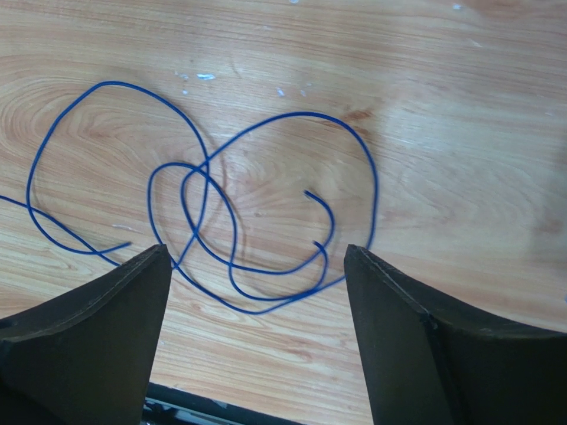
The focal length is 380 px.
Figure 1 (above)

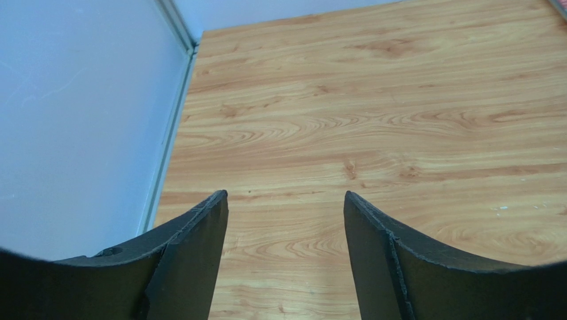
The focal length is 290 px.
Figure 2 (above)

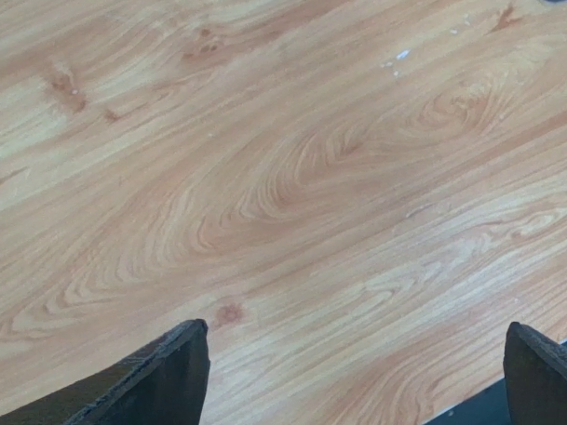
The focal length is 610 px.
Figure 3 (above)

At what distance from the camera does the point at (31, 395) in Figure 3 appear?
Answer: 36.5 centimeters
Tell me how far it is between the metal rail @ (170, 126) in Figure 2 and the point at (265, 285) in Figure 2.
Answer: 36.9 centimeters
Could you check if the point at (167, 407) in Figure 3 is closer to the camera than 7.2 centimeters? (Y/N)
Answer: N
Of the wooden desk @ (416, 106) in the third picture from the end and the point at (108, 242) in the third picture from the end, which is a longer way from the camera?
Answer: the point at (108, 242) in the third picture from the end
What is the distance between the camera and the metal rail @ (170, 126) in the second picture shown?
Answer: 58.0 centimeters
